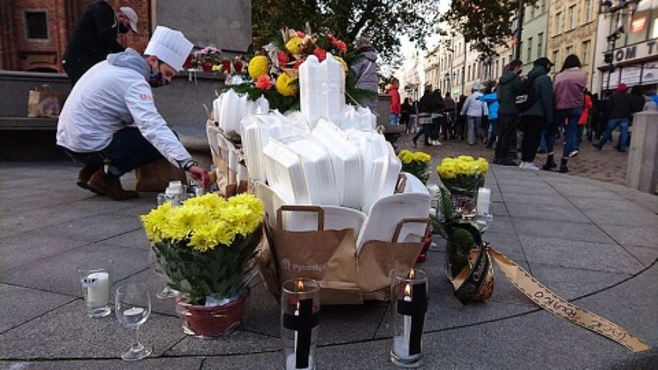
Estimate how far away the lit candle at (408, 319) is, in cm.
179.8
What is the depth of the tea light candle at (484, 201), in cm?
305.3
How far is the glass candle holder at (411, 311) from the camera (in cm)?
179.9
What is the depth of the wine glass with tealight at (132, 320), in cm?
183.1
